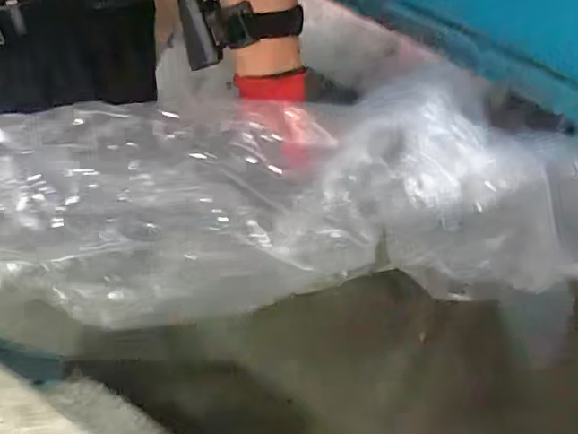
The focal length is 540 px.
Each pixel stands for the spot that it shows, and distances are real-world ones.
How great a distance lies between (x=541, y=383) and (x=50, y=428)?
120.8 centimetres

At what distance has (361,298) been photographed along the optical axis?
1.48m

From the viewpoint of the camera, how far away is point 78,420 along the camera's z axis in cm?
44.8

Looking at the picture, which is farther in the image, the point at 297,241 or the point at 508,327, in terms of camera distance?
the point at 508,327

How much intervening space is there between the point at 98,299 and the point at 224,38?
0.29m

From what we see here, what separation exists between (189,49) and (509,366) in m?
1.15

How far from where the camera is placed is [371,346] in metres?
1.45

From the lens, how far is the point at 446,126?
1.626 feet

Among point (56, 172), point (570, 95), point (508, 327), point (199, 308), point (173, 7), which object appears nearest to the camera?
point (56, 172)

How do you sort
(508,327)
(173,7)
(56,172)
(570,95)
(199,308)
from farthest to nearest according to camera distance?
(508,327), (570,95), (199,308), (173,7), (56,172)

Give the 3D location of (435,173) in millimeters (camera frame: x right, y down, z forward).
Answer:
(117, -36, 498)

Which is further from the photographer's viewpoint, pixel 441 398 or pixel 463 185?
pixel 441 398

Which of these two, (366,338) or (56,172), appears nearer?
(56,172)

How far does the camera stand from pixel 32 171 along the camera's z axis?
38.5 cm

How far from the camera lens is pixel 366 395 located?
142.9cm

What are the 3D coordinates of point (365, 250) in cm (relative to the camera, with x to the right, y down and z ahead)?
(6.7, 3.3, 53.8)

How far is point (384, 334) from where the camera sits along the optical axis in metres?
1.44

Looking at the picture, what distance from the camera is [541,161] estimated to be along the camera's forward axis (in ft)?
1.58

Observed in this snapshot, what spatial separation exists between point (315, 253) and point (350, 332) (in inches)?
39.78

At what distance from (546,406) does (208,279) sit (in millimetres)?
1066

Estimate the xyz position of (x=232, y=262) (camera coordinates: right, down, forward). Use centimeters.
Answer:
(-5.8, 4.5, 53.4)

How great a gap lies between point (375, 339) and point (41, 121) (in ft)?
4.00

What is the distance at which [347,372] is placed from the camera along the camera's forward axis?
145.8 cm
